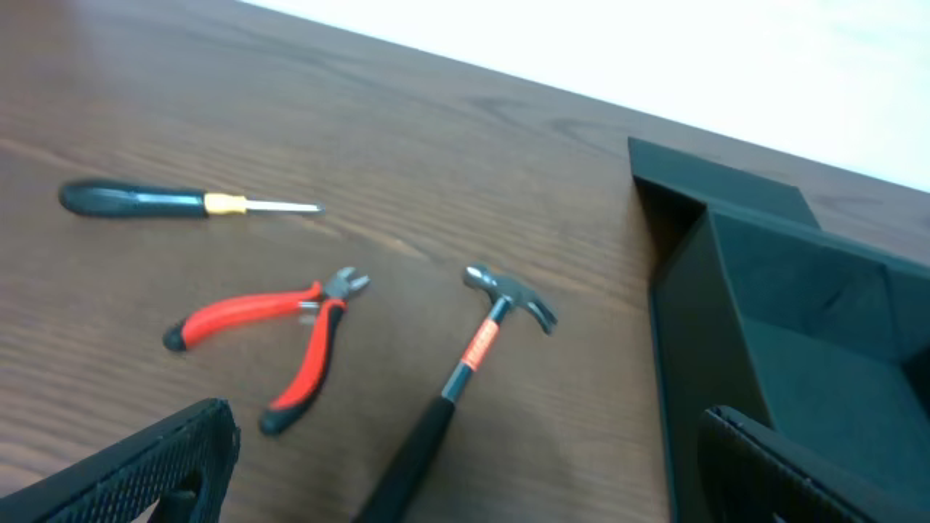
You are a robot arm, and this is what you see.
To place a caption next to the screwdriver at x=98, y=196 inside the gap between the screwdriver at x=98, y=196 and the gripper, should it sit to the left or right of the screwdriver at x=98, y=196?
Right
After a 90-degree clockwise rotation of the image, is the screwdriver at x=98, y=196 positioned above or below the hammer at x=512, y=295?
Above
Someone told to hand over the left one of the hammer at x=512, y=295 and the red-handled pliers at x=243, y=310, as seen in this photo, gives the hammer at x=512, y=295. Was that wrong?
Yes
